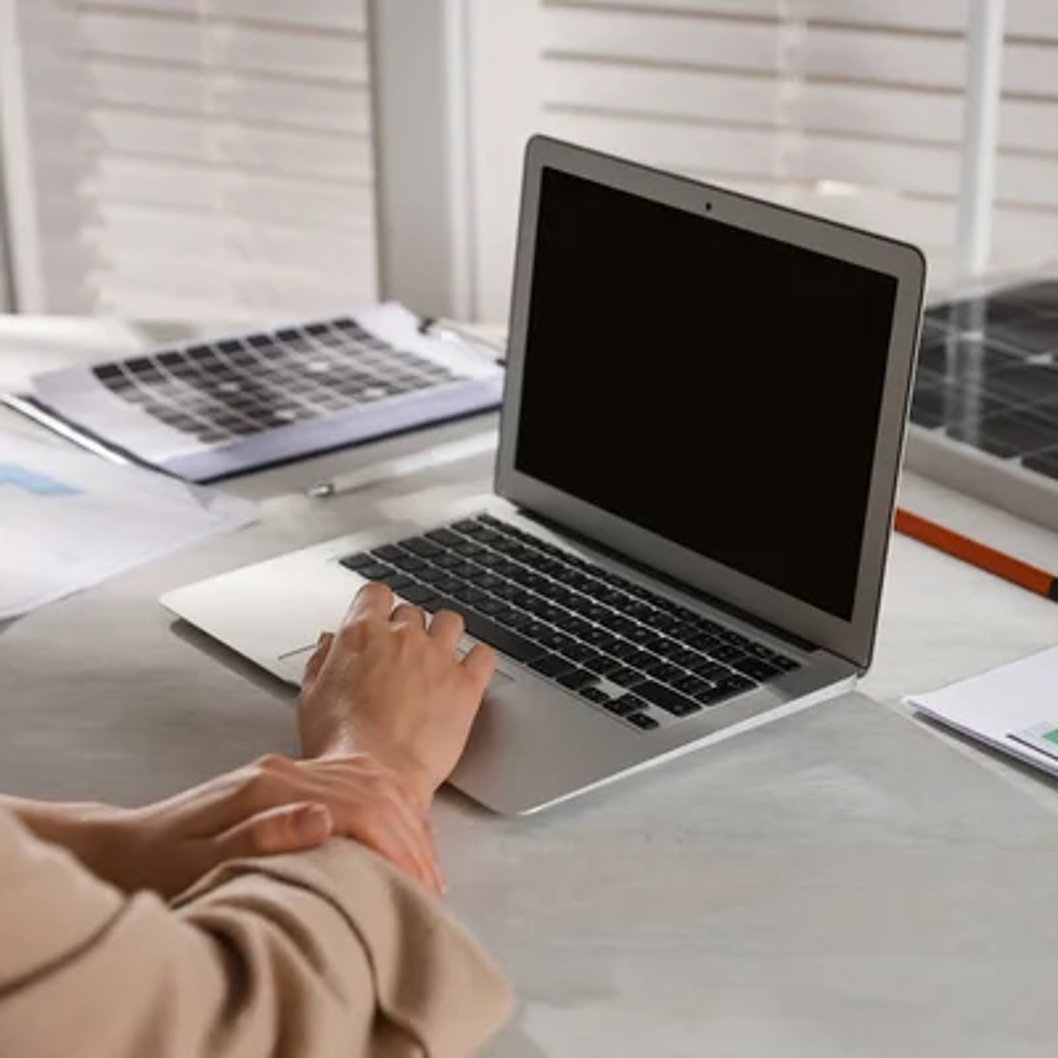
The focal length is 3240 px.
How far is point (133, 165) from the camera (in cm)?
257.8
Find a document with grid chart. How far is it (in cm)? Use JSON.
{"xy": [268, 395], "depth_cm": 205.7}
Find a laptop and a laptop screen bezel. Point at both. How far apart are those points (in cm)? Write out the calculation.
Laptop: at (646, 482), depth ≈ 176.2 cm
Laptop screen bezel: at (651, 543), depth ≈ 175.5 cm
Offset across the image ≈ 3.3 cm
Depth offset = 176.2 - 175.5 = 0.7 cm
Total distance = √(offset across the image² + depth offset²) = √(3.3² + 0.7²) = 3.4 cm
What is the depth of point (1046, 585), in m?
1.779
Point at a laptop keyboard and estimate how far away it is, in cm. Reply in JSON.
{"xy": [572, 622], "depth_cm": 170.3}
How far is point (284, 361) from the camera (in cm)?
211.3
